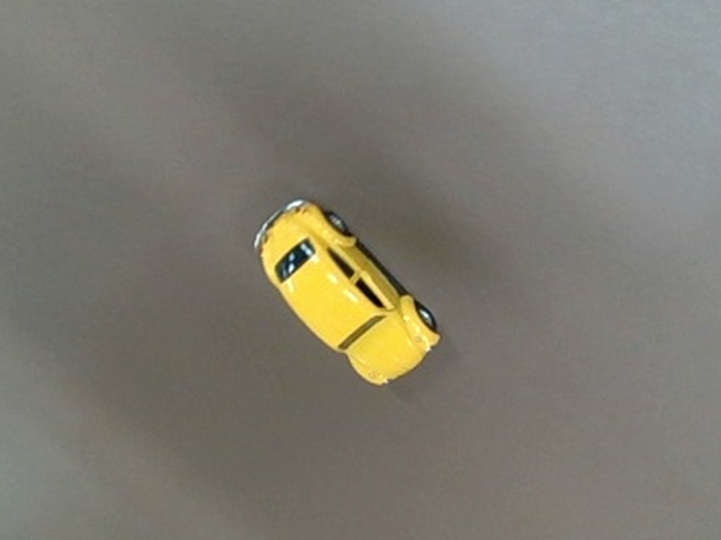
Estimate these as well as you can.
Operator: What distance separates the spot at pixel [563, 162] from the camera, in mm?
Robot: 388 millimeters
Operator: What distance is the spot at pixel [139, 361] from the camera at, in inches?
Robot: 18.2 inches
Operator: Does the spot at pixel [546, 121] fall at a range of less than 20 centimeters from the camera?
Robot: No
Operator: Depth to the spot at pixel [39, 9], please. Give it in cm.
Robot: 40.6 centimeters
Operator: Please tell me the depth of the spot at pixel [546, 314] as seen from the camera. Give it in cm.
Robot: 41.4 centimeters
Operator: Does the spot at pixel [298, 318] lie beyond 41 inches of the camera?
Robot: No
